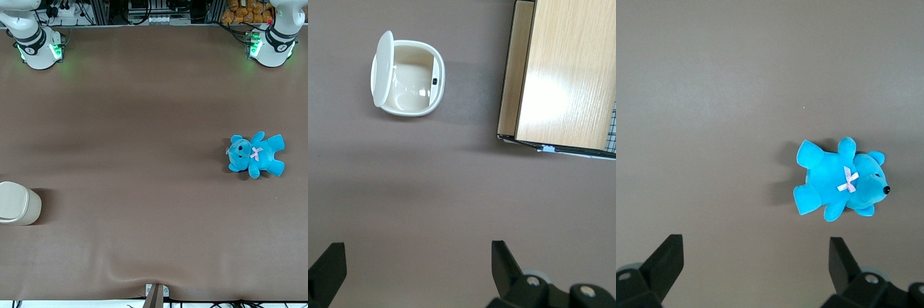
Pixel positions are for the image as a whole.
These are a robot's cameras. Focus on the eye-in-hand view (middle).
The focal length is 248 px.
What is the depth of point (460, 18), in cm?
54.7
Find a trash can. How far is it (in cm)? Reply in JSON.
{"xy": [408, 82], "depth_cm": 56.6}
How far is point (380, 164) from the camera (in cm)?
59.9
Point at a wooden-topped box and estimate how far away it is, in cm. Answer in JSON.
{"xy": [568, 70], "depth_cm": 40.4}
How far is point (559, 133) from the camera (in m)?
0.419
